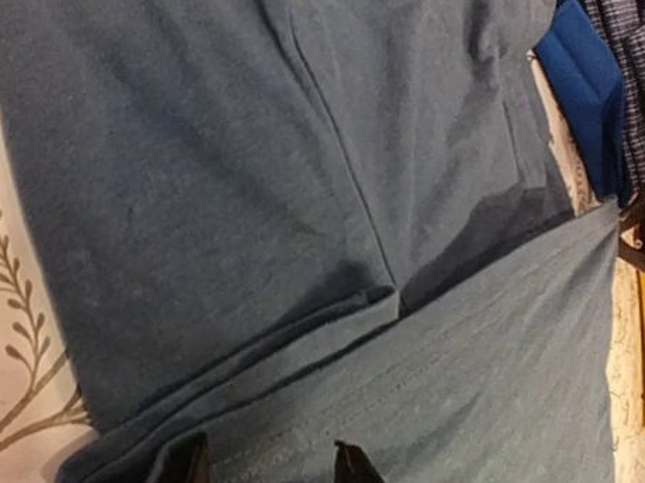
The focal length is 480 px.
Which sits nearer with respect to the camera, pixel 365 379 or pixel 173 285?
pixel 173 285

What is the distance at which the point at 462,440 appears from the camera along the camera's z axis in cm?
15.6

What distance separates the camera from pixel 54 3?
0.271 ft

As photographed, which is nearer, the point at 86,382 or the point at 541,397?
the point at 86,382

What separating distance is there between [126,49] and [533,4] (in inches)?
9.40

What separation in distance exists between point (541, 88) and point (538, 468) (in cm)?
23.4

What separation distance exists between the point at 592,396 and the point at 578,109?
19.8 centimetres

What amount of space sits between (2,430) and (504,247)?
7.65 inches

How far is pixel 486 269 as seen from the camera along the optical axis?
6.77 inches

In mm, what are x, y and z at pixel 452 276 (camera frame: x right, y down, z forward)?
(47, 13, 168)

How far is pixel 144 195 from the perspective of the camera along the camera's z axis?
9.5 cm

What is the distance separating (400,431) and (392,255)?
5.3 cm

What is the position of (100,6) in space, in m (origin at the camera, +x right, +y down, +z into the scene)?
(-0.048, -0.052, 0.089)

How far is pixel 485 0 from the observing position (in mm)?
215

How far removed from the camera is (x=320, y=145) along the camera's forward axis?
0.404 ft

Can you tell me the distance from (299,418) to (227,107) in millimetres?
76

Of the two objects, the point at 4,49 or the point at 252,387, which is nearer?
the point at 4,49

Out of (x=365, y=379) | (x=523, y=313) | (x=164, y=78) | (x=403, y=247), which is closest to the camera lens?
(x=164, y=78)

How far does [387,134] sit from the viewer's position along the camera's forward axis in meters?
0.149

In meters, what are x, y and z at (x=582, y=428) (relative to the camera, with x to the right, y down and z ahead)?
(0.149, 0.105, 0.232)

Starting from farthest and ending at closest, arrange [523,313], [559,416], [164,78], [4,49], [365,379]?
1. [559,416]
2. [523,313]
3. [365,379]
4. [164,78]
5. [4,49]

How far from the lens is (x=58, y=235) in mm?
83

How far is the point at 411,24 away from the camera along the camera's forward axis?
6.27 inches
